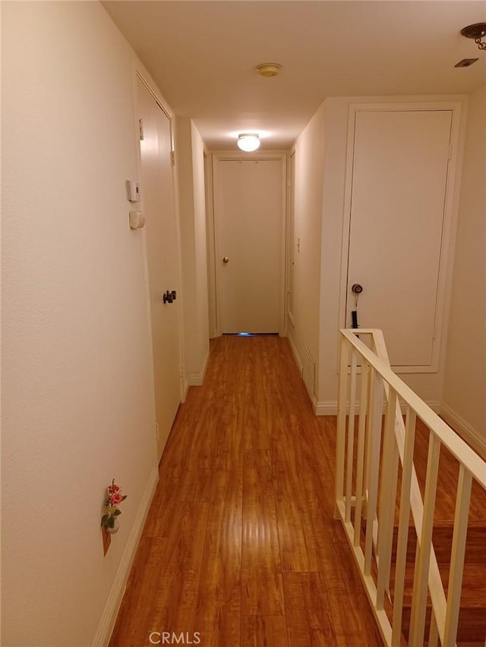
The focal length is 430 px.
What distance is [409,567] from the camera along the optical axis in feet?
6.48

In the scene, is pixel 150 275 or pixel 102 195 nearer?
pixel 102 195

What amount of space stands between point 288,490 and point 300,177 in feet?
9.41

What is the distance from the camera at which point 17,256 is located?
0.94 meters

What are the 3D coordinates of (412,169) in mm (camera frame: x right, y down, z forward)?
(1160, -1053, 2914)

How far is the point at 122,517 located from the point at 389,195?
257 centimetres

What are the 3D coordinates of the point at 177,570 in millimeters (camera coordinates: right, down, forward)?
(-282, 1060, 1831)

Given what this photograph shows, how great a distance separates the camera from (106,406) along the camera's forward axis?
5.10 feet

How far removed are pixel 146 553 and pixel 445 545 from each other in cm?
143

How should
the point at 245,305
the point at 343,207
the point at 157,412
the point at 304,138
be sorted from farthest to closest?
the point at 245,305 > the point at 304,138 > the point at 343,207 > the point at 157,412

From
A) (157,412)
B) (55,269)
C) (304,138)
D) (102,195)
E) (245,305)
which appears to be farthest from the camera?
(245,305)

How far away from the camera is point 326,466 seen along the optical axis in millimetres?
2604

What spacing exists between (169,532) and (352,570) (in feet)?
2.81

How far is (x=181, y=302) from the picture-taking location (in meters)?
3.52

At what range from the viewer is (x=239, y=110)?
3049 mm

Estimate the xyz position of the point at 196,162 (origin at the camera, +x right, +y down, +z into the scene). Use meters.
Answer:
(-0.40, -1.39, 3.68)

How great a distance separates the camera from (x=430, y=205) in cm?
296

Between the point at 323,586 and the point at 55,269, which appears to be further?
the point at 323,586

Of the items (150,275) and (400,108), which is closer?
(150,275)

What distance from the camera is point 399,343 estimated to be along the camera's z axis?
3.17 meters

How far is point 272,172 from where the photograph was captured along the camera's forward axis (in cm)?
509

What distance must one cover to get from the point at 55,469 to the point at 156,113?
6.92ft

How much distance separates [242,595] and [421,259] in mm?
2407
